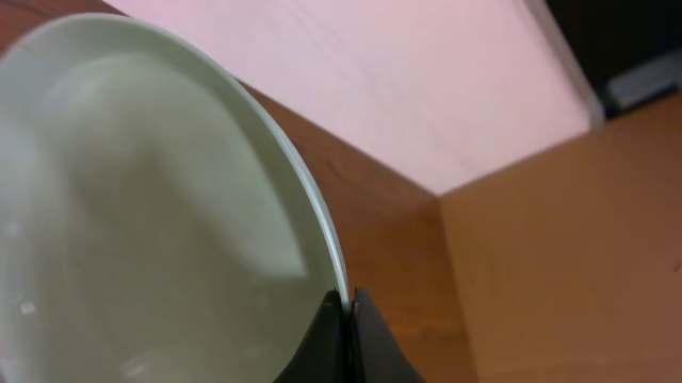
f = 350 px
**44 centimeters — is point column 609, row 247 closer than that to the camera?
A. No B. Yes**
A.

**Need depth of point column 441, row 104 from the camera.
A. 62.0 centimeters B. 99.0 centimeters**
A.

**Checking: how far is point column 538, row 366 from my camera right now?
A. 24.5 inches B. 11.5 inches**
A.

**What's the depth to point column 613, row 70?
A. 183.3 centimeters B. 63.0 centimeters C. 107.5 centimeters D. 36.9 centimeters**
B.

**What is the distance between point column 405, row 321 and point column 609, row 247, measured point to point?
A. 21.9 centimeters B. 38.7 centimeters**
B.

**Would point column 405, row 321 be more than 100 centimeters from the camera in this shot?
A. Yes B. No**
B.

